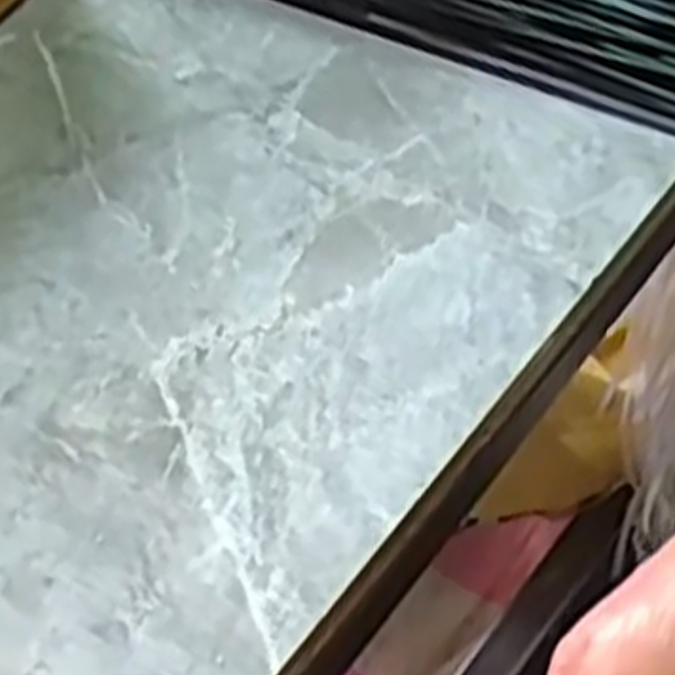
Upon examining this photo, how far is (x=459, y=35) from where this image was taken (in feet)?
1.697

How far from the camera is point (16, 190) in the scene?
44.7cm

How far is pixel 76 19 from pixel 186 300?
15.8cm

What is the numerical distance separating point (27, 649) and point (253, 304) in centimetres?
13.7

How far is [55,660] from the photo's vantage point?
331 millimetres

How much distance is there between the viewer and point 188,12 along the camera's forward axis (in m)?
0.527

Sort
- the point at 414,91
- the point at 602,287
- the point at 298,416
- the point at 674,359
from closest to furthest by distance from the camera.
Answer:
the point at 298,416 < the point at 602,287 < the point at 414,91 < the point at 674,359

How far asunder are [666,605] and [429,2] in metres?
0.344

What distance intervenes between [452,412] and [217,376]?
7.2cm

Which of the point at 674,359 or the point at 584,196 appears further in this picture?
the point at 674,359

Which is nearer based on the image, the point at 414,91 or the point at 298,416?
the point at 298,416

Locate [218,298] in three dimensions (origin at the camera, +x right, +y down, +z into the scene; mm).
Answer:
(-38, -13, 421)

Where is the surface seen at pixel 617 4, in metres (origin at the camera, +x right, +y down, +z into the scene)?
(0.109, -0.130, 0.525)

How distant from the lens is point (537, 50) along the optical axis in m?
0.513

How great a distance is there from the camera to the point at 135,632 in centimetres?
34.0

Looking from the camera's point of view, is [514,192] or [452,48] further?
[452,48]

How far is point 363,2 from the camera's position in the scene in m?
0.523

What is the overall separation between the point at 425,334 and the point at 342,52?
5.81 inches

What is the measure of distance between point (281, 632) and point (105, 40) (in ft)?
0.868

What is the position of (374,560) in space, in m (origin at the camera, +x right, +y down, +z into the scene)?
(0.010, 0.063, 0.373)

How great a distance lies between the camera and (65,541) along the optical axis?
13.97 inches

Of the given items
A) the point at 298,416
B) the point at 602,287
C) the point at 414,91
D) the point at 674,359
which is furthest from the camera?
the point at 674,359

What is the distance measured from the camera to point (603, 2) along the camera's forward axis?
526 millimetres
